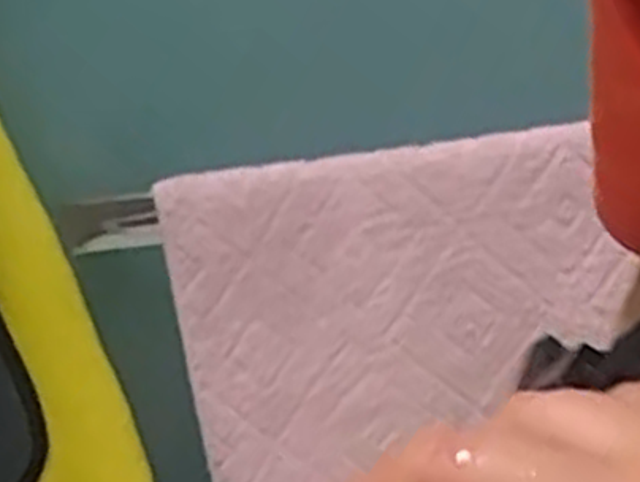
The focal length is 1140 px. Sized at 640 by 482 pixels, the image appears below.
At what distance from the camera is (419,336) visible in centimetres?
66.9

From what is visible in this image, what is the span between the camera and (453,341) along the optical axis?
2.210 feet

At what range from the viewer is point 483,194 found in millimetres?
656

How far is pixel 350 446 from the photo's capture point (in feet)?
2.23

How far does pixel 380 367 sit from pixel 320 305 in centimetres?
5.2

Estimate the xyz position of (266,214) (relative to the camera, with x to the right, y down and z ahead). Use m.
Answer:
(-0.030, -0.015, 0.650)

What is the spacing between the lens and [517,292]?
0.68 m

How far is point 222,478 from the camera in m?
0.69

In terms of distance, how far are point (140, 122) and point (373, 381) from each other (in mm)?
223

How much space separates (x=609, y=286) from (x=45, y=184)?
1.123 feet

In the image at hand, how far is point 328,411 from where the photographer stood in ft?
2.23

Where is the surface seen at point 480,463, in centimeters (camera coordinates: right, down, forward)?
(2.7, 3.7, 18.9)

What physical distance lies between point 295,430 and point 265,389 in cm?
3.1

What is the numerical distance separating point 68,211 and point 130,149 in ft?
0.21

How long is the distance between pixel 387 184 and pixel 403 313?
76mm

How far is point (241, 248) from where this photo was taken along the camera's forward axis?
0.66m

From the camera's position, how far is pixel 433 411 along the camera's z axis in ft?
2.27

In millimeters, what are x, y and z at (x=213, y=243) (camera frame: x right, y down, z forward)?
(-61, 2, 654)
